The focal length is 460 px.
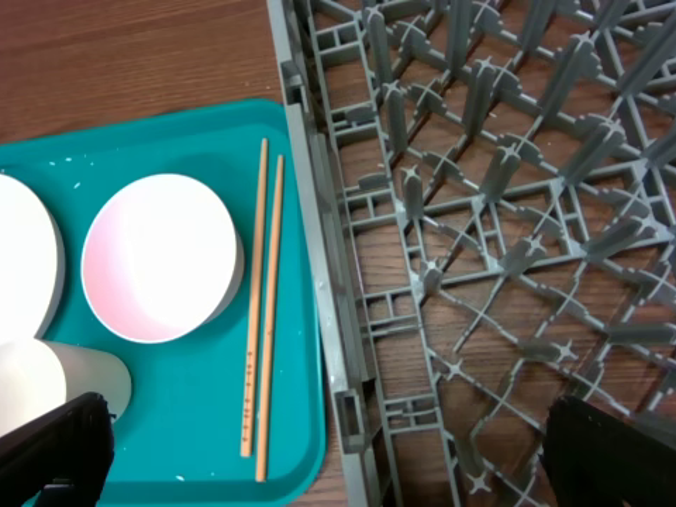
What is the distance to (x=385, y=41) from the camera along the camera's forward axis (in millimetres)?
294

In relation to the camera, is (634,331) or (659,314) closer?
(634,331)

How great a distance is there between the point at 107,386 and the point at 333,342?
18.9 cm

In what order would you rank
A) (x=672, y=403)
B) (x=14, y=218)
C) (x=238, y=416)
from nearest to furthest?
1. (x=672, y=403)
2. (x=238, y=416)
3. (x=14, y=218)

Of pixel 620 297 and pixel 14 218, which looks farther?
pixel 14 218

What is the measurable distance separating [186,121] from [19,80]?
205mm

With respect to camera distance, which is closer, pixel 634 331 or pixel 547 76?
pixel 634 331

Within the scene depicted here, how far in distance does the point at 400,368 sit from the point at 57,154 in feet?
1.164

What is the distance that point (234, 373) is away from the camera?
339 mm

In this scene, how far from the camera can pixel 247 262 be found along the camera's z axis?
0.352m

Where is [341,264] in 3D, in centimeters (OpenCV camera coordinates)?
(0.2, 0.6, 27.4)

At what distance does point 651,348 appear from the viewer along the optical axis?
28.7cm

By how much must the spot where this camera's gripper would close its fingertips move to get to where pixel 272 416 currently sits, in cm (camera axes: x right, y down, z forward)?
(-4.5, 8.3, 23.3)

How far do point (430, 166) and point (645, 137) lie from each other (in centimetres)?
14.0

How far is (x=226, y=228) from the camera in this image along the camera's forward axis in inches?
12.35

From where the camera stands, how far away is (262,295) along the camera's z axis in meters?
0.345

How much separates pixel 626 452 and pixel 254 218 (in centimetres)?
31.4

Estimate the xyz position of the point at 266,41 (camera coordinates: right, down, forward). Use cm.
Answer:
(-6.2, -18.4, 39.4)

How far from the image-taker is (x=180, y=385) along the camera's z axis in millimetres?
345

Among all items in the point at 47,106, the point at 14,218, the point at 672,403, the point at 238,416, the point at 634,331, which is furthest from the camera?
the point at 47,106

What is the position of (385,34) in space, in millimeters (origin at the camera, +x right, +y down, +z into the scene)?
(30, -138, 287)

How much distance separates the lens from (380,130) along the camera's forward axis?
1.125 ft

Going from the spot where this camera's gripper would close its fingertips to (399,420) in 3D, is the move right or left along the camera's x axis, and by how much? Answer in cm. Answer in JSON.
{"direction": "right", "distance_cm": 4.3}

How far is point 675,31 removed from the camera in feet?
0.821

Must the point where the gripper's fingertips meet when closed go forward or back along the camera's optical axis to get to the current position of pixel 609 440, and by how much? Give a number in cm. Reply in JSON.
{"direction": "back", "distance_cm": 1.9}

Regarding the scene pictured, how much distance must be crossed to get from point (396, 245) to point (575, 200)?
12.2 cm

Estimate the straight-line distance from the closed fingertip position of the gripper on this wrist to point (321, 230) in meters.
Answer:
0.155
